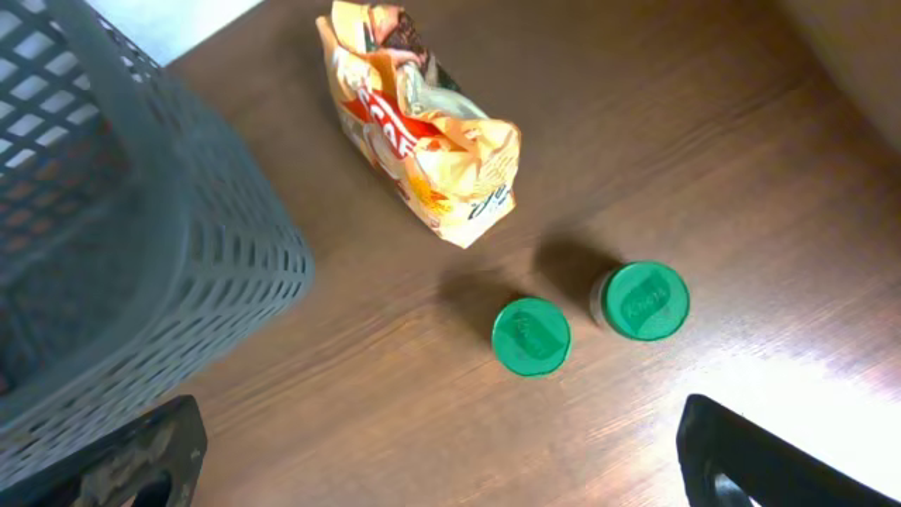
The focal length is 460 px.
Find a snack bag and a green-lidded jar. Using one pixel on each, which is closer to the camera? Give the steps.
Snack bag: pixel (445, 149), depth: about 31.9 cm
Green-lidded jar: pixel (530, 335), depth: about 37.9 cm
Depths: 31.9 < 37.9
Closer to the camera: snack bag
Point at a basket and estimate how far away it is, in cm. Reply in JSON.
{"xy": [155, 254], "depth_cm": 21.5}
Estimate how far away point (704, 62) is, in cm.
46.4
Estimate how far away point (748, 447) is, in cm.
7.3
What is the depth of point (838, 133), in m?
0.439
